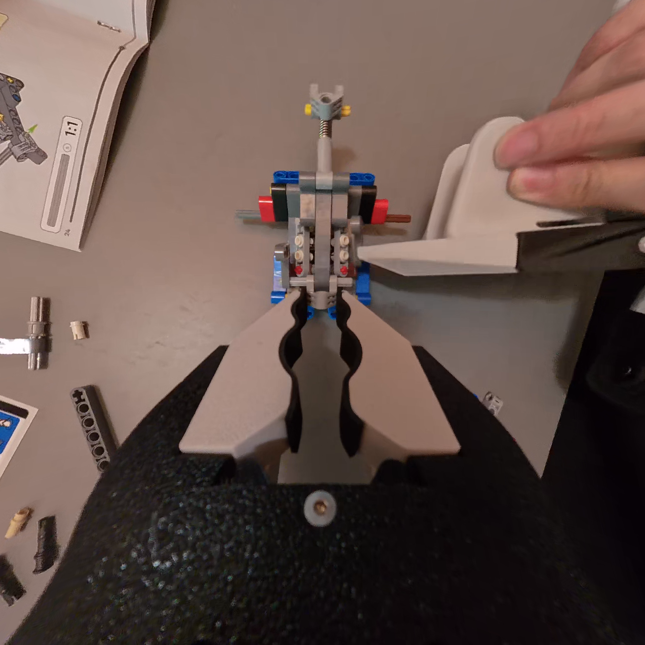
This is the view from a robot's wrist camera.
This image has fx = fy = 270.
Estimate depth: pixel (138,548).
About 4.5 cm.
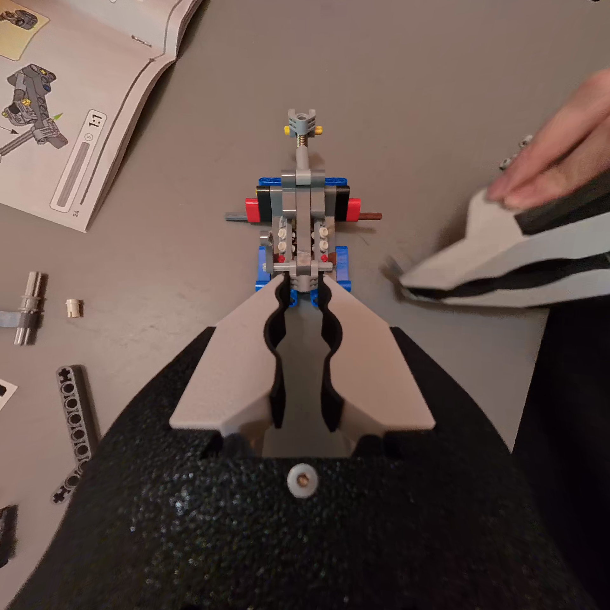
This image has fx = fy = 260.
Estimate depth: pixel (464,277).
About 14.0 cm.
